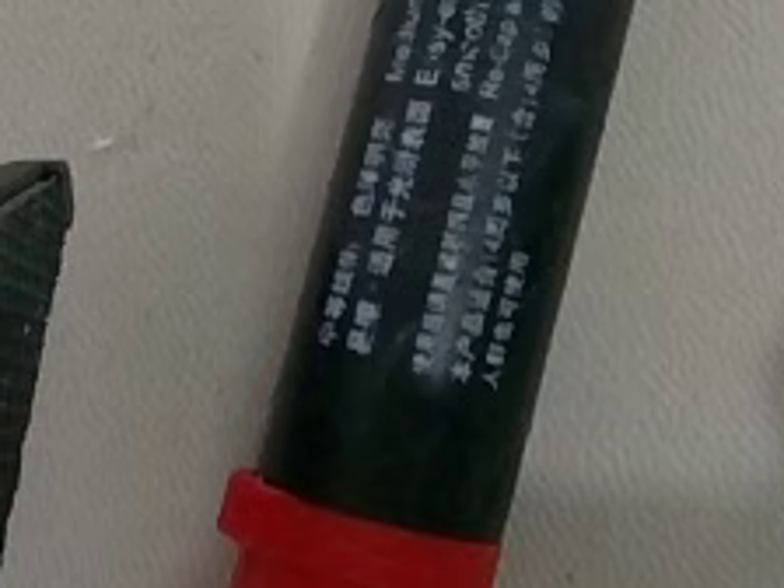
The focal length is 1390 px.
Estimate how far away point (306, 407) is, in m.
0.091
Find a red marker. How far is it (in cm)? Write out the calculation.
Location: (376, 502)
Endpoints: (354, 106), (592, 164)
Span in pixels = √((592 − 354)² + (164 − 106)²) = 245 px
True span ≈ 1.7 cm
Depth = focal length × true span ÷ span in pixels = 1390 × 1.7 ÷ 245 = 9.6 cm
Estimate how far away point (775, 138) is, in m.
0.104
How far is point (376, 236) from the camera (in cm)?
9.2
